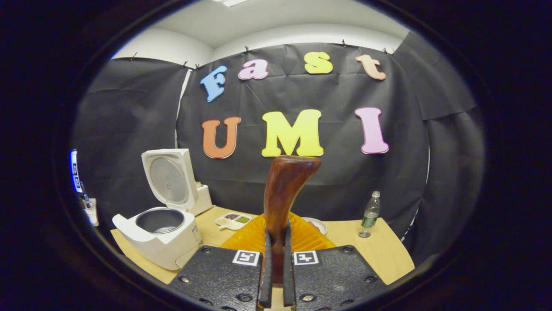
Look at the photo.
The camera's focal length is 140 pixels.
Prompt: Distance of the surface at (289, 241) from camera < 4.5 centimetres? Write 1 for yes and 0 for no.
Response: 0

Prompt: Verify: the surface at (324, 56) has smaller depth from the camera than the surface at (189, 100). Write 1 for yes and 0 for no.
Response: 1

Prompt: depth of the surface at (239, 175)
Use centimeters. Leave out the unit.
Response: 82

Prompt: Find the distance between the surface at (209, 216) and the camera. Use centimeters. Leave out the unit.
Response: 65

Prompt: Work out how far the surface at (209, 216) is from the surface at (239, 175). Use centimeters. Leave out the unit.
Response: 34

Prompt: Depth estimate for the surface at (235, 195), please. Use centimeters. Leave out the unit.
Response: 83

